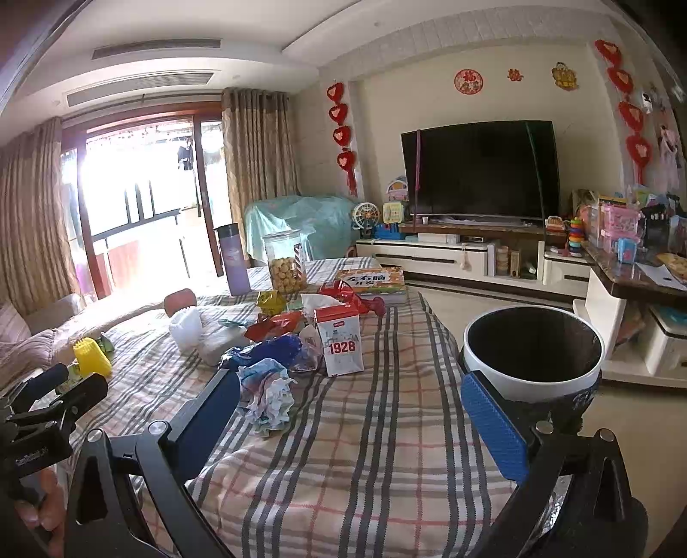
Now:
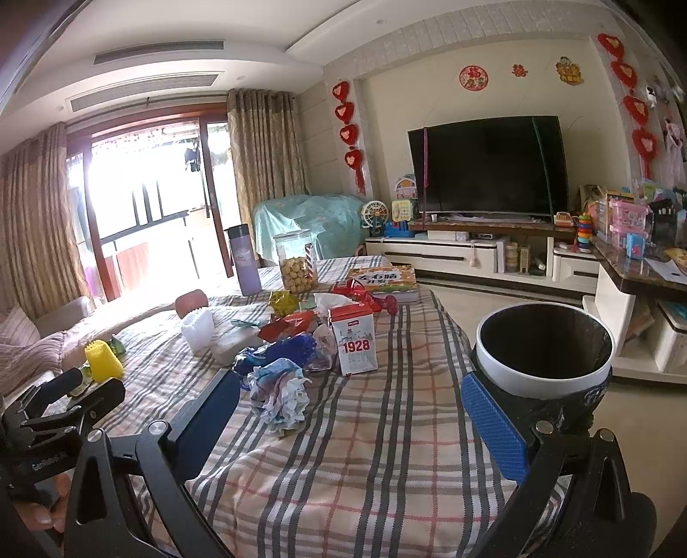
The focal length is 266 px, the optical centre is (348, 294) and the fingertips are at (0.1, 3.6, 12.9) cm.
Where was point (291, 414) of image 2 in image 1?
[276, 414]
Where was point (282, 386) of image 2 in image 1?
[267, 386]
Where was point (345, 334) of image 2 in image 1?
[331, 335]
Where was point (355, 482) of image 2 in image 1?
[339, 483]
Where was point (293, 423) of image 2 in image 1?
[278, 423]
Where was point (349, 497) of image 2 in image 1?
[333, 498]
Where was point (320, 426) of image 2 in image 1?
[304, 427]
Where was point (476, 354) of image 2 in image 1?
[463, 357]
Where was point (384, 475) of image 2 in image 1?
[368, 477]
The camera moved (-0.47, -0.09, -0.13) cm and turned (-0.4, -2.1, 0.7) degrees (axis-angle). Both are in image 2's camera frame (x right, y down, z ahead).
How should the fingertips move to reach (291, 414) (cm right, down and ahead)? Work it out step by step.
In image 1: (276, 414)
Lens distortion: too large to triangulate
Depth by eye ≈ 24.8 cm
Right of the camera ≈ -5.8 cm
Down from the camera ≈ 12.3 cm
From the fingertips = (right, down, depth) - fingertips = (-5.8, 12.3, 24.8) - (0.1, 3.6, 12.9) = (-5.9, 8.7, 11.9) cm
Between the fingers? no
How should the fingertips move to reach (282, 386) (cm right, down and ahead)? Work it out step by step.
In image 1: (267, 386)
Lens distortion: small
Corrected for the turn = (267, 386) rotated by (0.4, 2.1, -0.7) degrees = (279, 384)
Shift in x = 279 - 282 = -3 px, too small to triangulate
Depth by eye ≈ 26.0 cm
Right of the camera ≈ -6.9 cm
Down from the camera ≈ 9.6 cm
From the fingertips = (right, down, depth) - fingertips = (-6.9, 9.6, 26.0) - (0.1, 3.6, 12.9) = (-7.0, 6.0, 13.1) cm
Between the fingers? no
